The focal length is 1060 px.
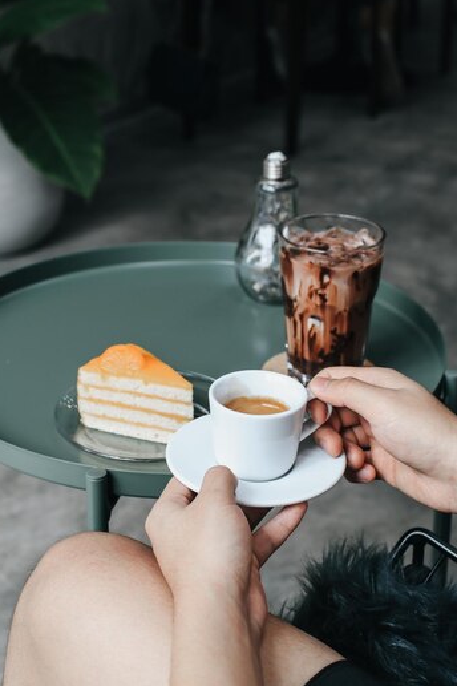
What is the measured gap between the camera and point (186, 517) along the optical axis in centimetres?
81

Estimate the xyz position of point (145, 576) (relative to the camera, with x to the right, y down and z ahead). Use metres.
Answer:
(-0.07, 0.19, 0.84)

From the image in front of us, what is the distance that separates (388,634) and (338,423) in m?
0.20

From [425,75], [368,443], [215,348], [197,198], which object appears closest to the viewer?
[368,443]

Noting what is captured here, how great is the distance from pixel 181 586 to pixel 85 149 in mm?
1864

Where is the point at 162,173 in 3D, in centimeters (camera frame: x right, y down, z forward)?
(-21, -54, 339)

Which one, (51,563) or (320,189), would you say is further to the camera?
(320,189)

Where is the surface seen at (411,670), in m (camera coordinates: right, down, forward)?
(0.15, 0.27, 0.86)

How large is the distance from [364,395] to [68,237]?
2.05 metres

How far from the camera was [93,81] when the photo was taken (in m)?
2.64

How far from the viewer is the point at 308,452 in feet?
3.15

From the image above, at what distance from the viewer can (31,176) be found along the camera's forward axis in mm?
2658

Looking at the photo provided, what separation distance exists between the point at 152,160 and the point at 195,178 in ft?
0.77

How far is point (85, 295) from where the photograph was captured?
1.39 meters

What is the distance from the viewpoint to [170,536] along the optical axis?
0.82m

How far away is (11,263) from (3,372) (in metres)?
1.55

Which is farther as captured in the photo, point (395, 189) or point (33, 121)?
point (395, 189)

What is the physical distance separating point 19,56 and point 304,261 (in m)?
1.74

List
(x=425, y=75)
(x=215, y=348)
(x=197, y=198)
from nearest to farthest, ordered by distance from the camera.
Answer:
(x=215, y=348) → (x=197, y=198) → (x=425, y=75)

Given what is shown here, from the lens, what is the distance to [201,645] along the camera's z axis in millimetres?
698

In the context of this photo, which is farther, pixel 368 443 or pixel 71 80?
pixel 71 80

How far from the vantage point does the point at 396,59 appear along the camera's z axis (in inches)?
166

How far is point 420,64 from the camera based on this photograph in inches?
183
